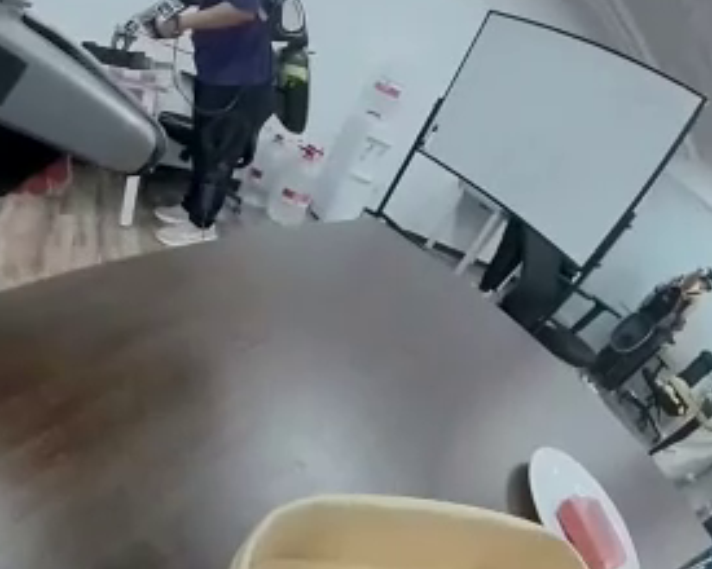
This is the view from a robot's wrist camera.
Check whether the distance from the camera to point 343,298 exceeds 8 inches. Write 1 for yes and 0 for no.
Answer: 1
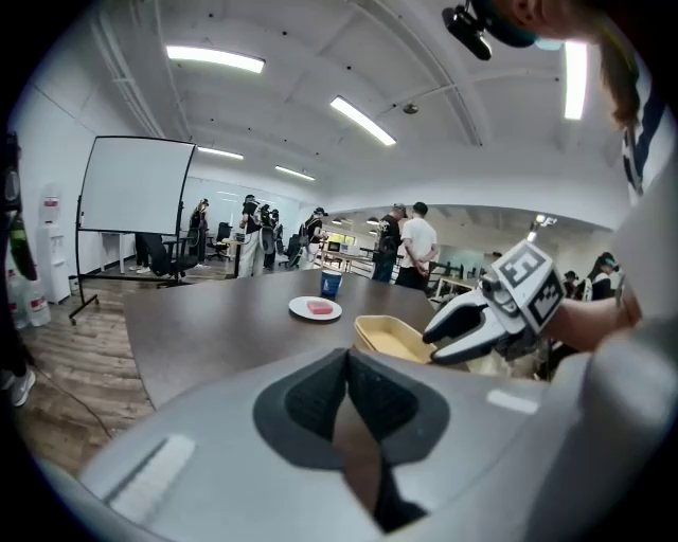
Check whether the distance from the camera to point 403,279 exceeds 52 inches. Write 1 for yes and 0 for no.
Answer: 1
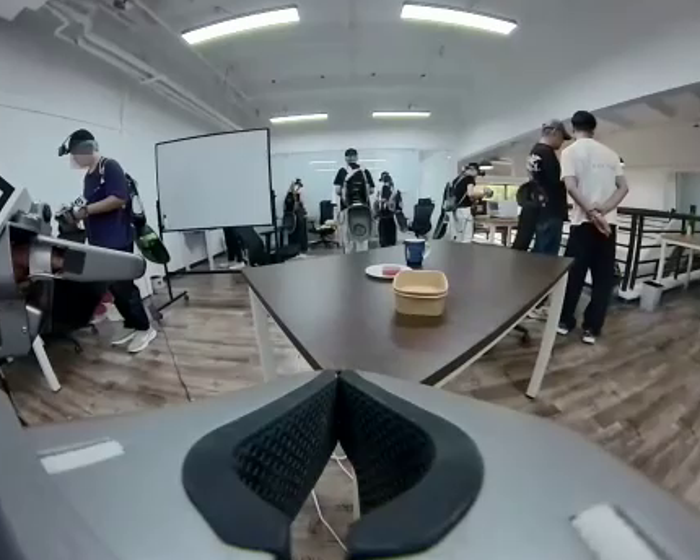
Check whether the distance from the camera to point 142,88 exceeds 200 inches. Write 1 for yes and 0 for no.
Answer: 0
